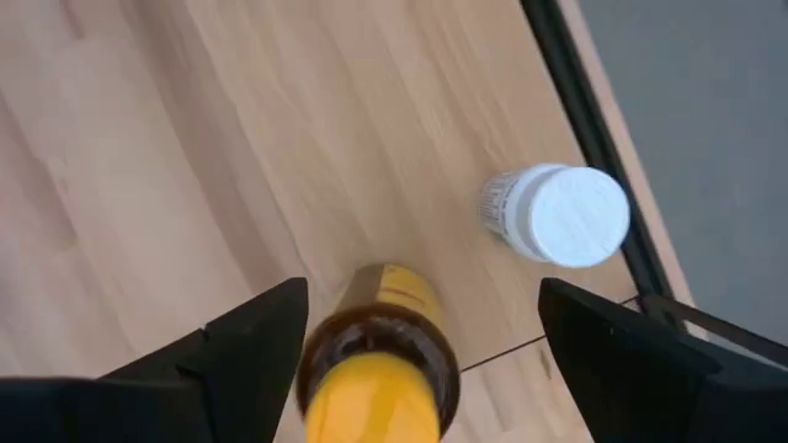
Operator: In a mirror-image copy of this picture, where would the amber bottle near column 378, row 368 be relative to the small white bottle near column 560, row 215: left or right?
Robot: right
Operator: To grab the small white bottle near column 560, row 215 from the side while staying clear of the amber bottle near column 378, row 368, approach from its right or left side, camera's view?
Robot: right
